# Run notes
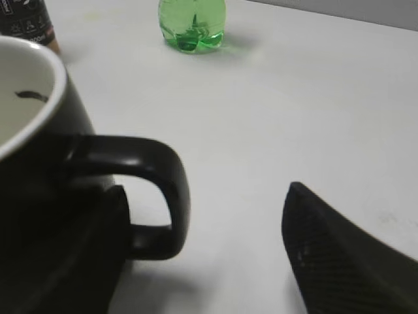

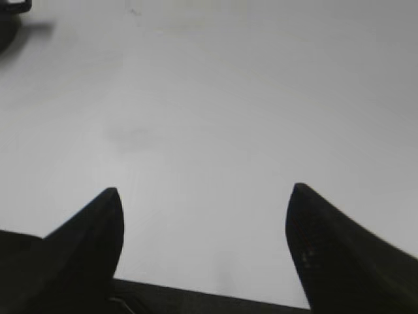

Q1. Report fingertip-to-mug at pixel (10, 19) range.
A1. 0.356 m

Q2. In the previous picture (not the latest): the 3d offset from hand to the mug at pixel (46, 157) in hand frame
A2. left by 0.041 m, up by 0.037 m, back by 0.025 m

